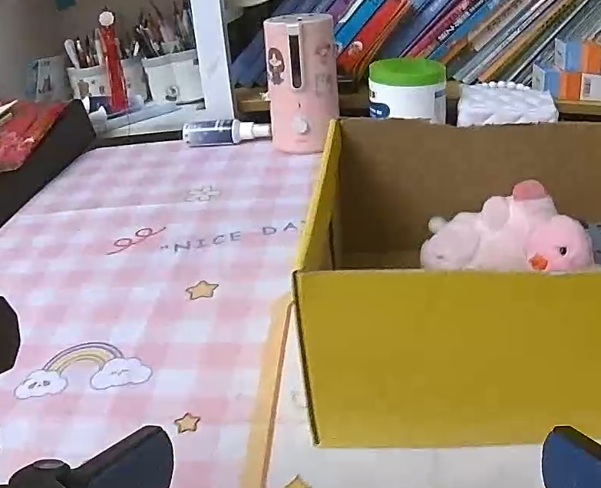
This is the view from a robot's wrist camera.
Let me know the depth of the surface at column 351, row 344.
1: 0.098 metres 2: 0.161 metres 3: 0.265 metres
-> 3
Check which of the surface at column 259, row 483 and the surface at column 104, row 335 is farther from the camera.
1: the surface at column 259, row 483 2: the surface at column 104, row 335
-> 2
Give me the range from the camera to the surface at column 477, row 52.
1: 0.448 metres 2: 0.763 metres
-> 2
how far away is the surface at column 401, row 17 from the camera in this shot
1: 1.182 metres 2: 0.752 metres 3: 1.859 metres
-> 2
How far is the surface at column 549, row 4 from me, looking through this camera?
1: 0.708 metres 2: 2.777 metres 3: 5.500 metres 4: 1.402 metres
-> 1
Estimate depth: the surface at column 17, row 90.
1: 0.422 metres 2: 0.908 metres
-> 2
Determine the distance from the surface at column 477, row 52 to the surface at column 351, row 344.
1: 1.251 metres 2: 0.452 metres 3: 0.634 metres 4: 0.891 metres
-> 3
